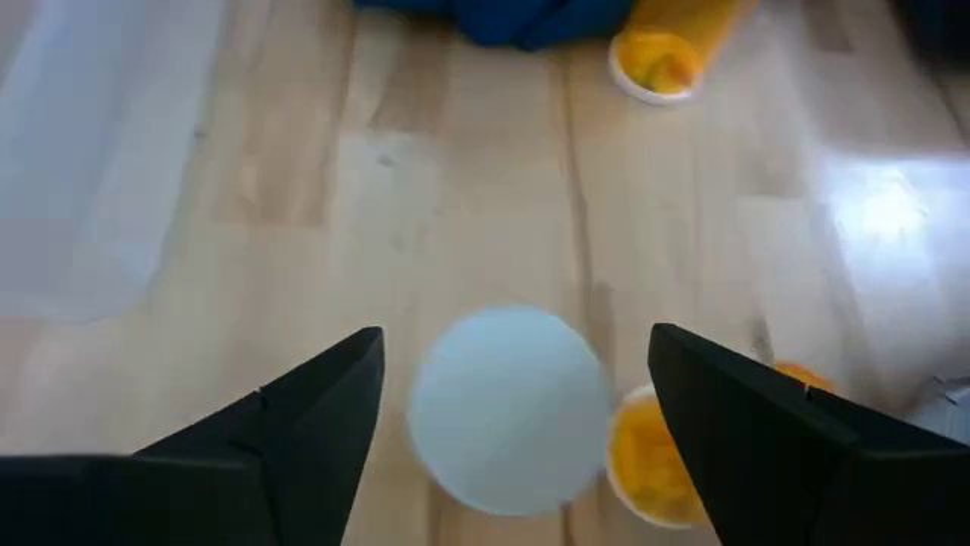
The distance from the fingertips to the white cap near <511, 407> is 1.4 centimeters.
